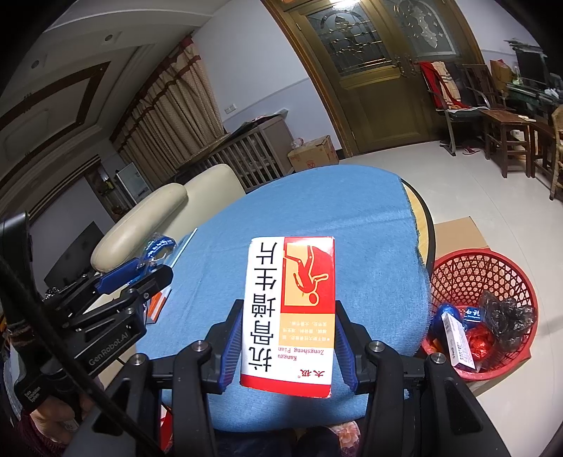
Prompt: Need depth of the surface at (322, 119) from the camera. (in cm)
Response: around 236 cm

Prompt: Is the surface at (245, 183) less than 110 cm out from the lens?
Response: no

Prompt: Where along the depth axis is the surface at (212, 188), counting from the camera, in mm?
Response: around 1060 mm

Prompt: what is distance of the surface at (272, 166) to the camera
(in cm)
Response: around 231 cm

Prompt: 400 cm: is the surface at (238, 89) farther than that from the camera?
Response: no

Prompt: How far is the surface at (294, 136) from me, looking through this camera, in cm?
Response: around 263 cm

